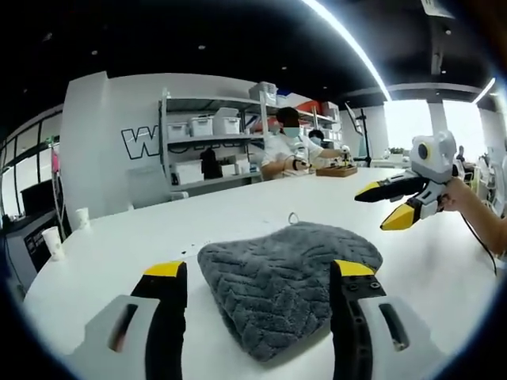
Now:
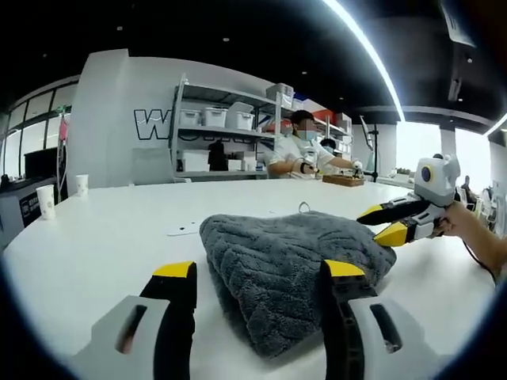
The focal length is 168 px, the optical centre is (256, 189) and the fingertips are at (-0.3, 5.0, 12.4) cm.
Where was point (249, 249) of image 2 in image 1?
[238, 276]
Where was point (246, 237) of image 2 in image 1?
[236, 264]
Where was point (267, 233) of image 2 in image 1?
[255, 255]
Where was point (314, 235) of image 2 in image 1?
[299, 251]
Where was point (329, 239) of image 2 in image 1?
[311, 256]
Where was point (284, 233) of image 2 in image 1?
[271, 254]
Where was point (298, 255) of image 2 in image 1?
[281, 276]
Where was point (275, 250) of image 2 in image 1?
[261, 273]
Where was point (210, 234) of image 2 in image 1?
[206, 264]
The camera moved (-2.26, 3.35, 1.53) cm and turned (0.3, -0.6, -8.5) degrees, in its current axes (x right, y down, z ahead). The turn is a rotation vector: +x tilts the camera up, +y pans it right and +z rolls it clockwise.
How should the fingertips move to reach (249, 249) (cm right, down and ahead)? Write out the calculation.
Same point in image 1: (238, 276)
Lens distortion: too large to triangulate
Estimated depth ≈ 13.6 cm
Right of the camera ≈ -0.6 cm
Down from the camera ≈ 5.1 cm
Offset = (right, down, depth) - fingertips = (-0.6, 5.1, 13.6) - (-0.3, 5.0, 12.4) = (-0.3, 0.1, 1.2) cm
Would the fingertips close on that exact spot? maybe
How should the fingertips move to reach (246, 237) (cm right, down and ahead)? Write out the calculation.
Same point in image 1: (236, 264)
Lens distortion: too large to triangulate
Estimated depth ≈ 15.2 cm
Right of the camera = (x - centre x) × depth / focal length = (246 - 256) × 15.2 / 168 = -0.9 cm
Down from the camera = (y - centre y) × depth / focal length = (237 - 189) × 15.2 / 168 = 4.3 cm
Offset = (right, down, depth) - fingertips = (-0.9, 4.3, 15.2) - (-0.3, 5.0, 12.4) = (-0.6, -0.7, 2.8) cm
Would the fingertips close on that exact spot? no
